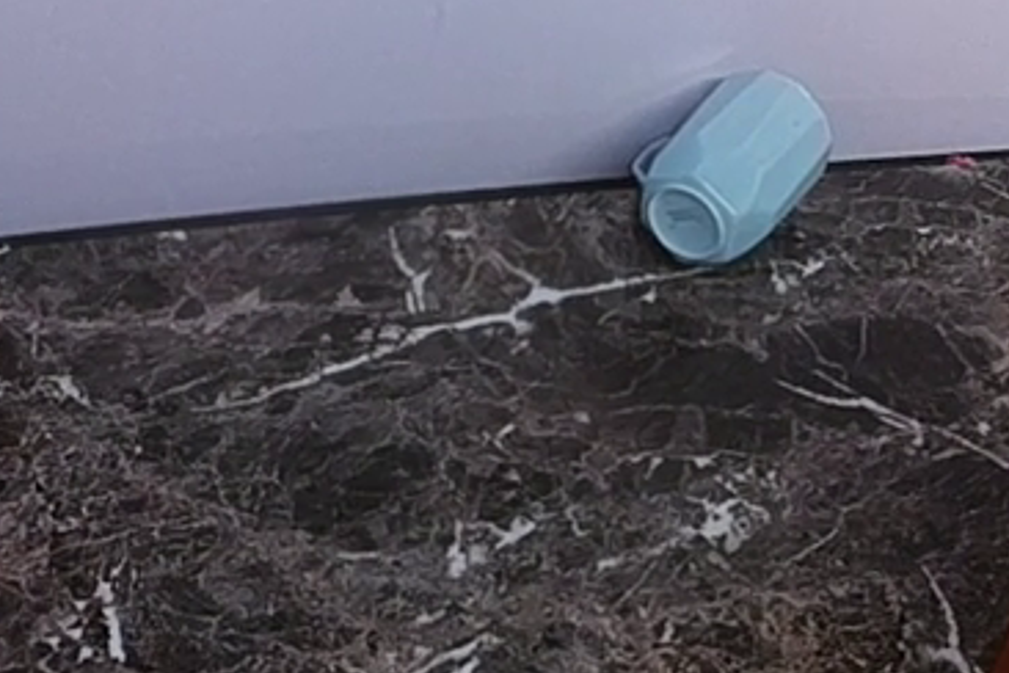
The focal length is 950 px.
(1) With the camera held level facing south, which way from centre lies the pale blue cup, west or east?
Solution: west
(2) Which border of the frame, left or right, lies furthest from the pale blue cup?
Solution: left
